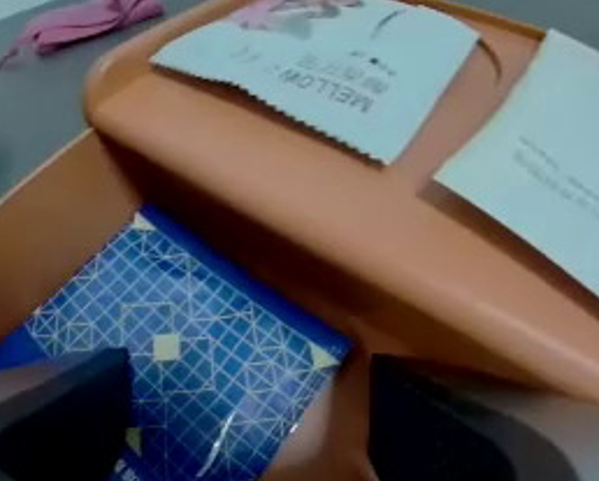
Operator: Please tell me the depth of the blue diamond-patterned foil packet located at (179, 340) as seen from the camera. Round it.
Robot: 11 cm
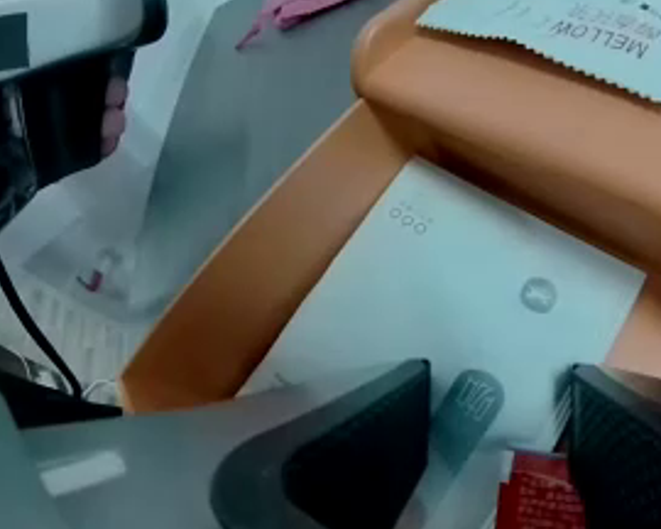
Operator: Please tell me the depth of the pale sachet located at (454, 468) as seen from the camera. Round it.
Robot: 11 cm
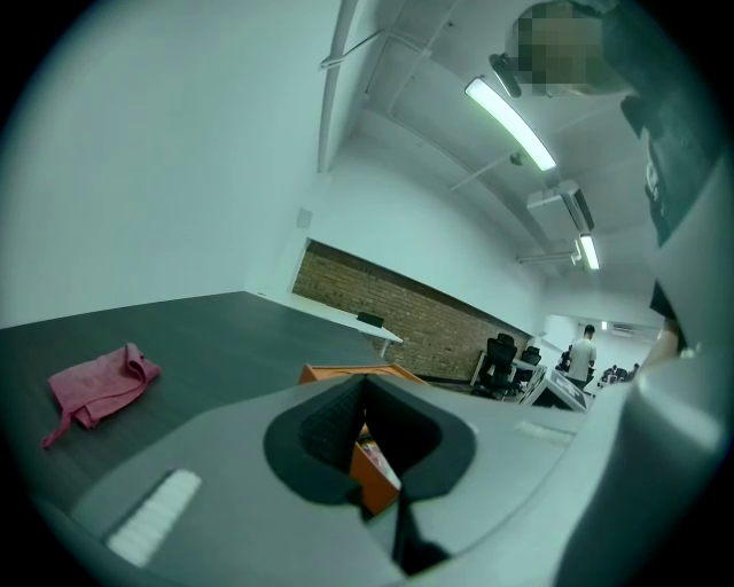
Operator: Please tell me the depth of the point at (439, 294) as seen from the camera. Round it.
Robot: 235 cm
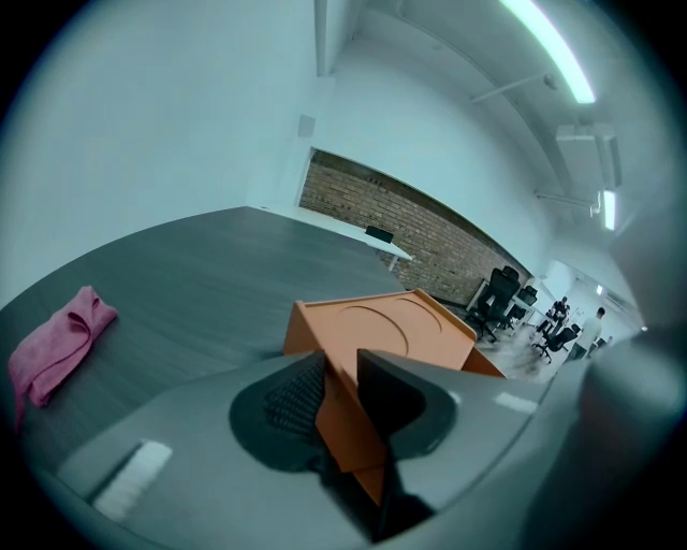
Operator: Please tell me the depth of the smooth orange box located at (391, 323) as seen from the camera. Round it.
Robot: 17 cm
